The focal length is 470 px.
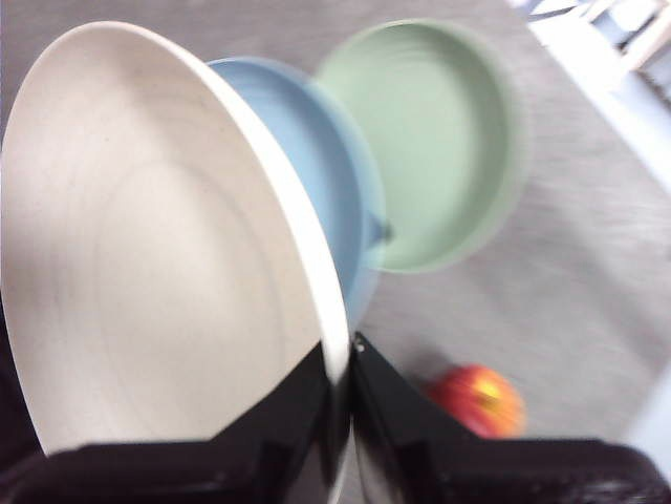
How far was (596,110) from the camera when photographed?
30.45 inches

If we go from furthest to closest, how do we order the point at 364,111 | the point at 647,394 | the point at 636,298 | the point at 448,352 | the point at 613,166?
the point at 613,166 → the point at 636,298 → the point at 647,394 → the point at 448,352 → the point at 364,111

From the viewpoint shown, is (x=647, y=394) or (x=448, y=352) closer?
(x=448, y=352)

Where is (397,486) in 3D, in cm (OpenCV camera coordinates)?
(0.8, 3.5, 7.2)

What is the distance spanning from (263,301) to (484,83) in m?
0.281

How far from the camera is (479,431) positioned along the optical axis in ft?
1.176

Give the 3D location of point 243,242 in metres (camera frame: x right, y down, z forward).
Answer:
(-0.032, -0.003, 0.152)

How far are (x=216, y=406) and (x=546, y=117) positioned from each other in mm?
686

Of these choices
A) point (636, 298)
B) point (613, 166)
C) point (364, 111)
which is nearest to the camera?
point (364, 111)

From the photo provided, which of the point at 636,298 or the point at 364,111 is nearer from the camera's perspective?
the point at 364,111

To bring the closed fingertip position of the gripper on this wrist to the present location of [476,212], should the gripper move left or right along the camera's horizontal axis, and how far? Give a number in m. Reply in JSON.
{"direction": "right", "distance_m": 0.105}

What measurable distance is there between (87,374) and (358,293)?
5.45 inches

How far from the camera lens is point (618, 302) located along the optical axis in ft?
1.917

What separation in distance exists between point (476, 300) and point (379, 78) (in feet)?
0.799

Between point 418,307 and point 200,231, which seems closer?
point 200,231

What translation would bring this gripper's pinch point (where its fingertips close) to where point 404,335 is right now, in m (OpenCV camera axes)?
(0.056, 0.050, 0.309)

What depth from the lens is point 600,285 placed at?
0.585m

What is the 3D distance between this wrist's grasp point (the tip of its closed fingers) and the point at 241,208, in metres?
0.054

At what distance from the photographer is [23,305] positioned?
0.704 feet

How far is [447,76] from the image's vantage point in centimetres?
37.4

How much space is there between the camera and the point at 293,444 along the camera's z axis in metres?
0.077

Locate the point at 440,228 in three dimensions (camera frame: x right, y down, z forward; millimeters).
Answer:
(81, -20, 397)

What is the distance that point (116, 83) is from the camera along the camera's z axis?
6.26 inches

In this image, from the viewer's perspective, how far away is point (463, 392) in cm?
37.5

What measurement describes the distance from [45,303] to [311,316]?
0.478 feet

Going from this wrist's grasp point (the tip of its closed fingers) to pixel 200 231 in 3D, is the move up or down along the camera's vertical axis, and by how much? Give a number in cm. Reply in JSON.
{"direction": "up", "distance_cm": 3.4}

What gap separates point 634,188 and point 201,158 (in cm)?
74.5
